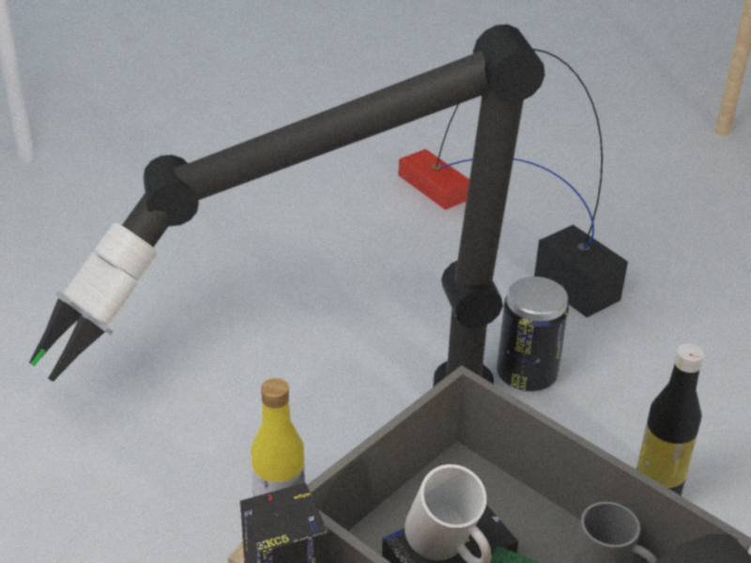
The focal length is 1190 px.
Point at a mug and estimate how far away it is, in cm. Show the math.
Location: (451, 506)
Edge pixels: (408, 513), (482, 513)
Size in pixels = 482 - 408 = 74 px
Real size ≈ 7.8 cm
Depth = focal length · real size / size in pixels = 1190 · 7.8 / 74 = 125.4 cm
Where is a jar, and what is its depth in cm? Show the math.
Location: (532, 333)
Edge pixels: (523, 389), (540, 278)
Size in pixels = √((540 - 523)² + (389 - 278)²) = 112 px
Real size ≈ 15.3 cm
Depth = focal length · real size / size in pixels = 1190 · 15.3 / 112 = 162.6 cm
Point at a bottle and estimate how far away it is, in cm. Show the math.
Location: (673, 423)
Edge pixels: (650, 410), (700, 423)
Size in pixels = √((700 - 650)² + (423 - 410)²) = 52 px
Real size ≈ 5.8 cm
Depth = focal length · real size / size in pixels = 1190 · 5.8 / 52 = 132.7 cm
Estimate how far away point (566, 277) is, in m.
1.743
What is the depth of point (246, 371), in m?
1.635
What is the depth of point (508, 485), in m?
1.475
